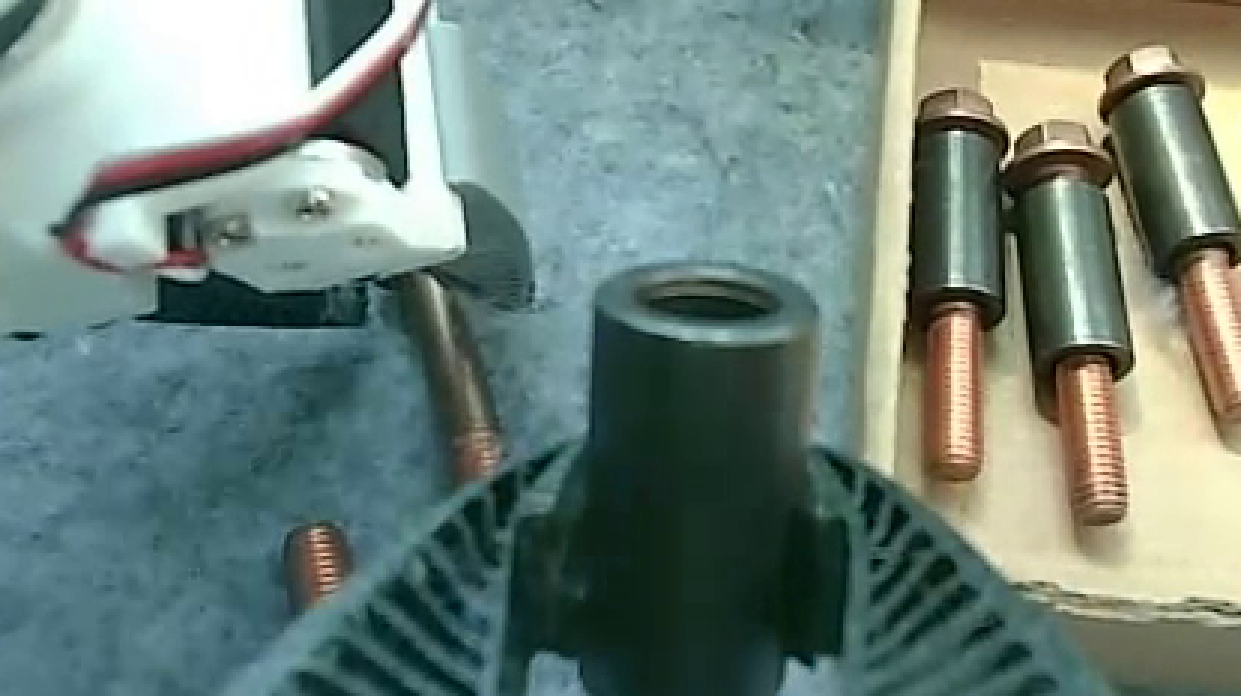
For someone standing across from the camera and looking straight back at it, is the copper bolt seen at (1215,309) to the right or left of the copper-tipped bolt seen at (955,297)?
(a) right (b) left
b
Should I advise someone starting from the copper bolt seen at (1215,309) to search to the left in the image for the copper-tipped bolt seen at (955,297)?
(a) no (b) yes
b
